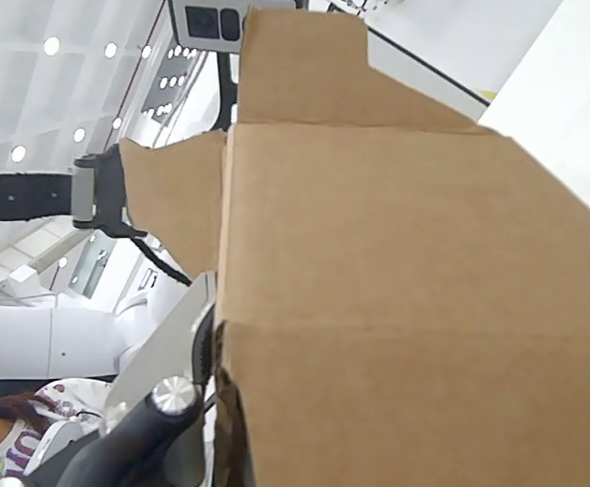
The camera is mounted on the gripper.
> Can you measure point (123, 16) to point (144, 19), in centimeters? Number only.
41.6
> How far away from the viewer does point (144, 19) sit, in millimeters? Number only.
5979
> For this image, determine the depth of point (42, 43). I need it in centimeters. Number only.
459.4
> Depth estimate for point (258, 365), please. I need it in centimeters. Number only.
6.9
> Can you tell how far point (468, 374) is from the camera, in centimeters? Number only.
7.1
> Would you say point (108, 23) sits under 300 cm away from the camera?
no
